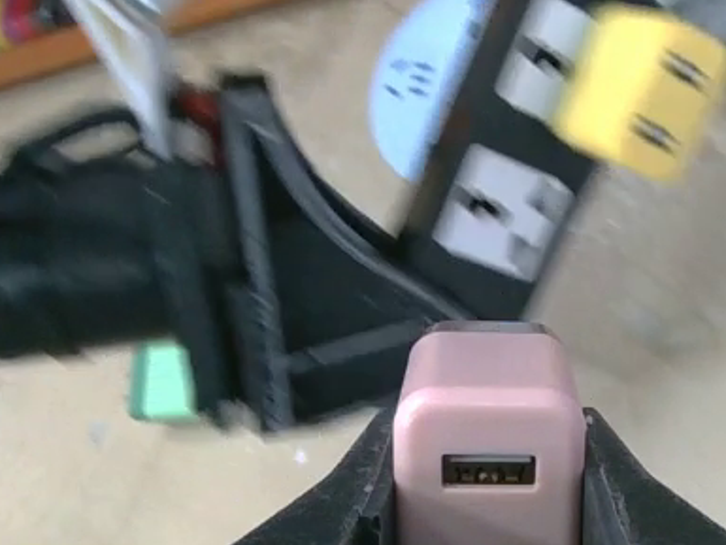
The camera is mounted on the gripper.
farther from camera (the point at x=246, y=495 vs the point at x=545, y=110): point at x=246, y=495
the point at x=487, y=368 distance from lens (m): 0.113
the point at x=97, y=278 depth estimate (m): 0.241
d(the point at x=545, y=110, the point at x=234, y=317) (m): 0.111
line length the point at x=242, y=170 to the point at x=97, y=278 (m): 0.053
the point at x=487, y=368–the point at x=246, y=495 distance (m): 0.348
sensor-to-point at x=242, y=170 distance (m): 0.225
